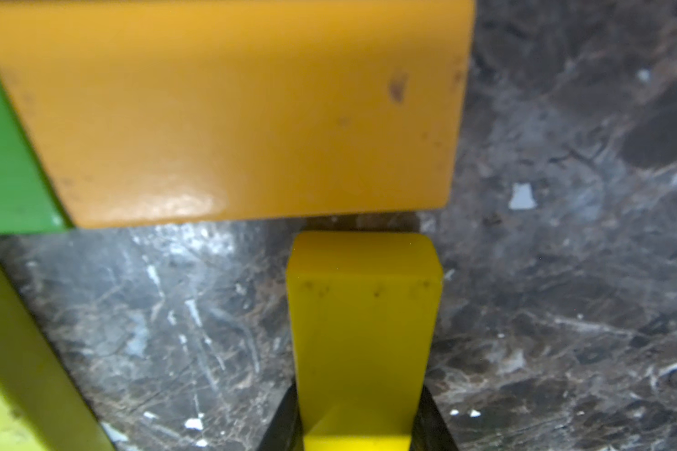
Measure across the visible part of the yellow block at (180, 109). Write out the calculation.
True size ~ 6.2 cm
Opposite edges: (16, 112), (461, 104)
Size in pixels = sqrt((461 - 16)**2 + (112 - 104)**2) = 445 px
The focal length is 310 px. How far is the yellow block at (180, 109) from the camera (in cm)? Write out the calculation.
Depth = focal length * true size / size in pixels = 310 * 6.2 / 445 = 4.3 cm
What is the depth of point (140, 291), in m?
0.073
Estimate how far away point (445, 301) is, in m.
0.083
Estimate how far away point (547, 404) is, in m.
0.110
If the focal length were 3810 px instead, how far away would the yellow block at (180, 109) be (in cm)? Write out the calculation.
Depth = focal length * true size / size in pixels = 3810 * 6.2 / 445 = 53.1 cm
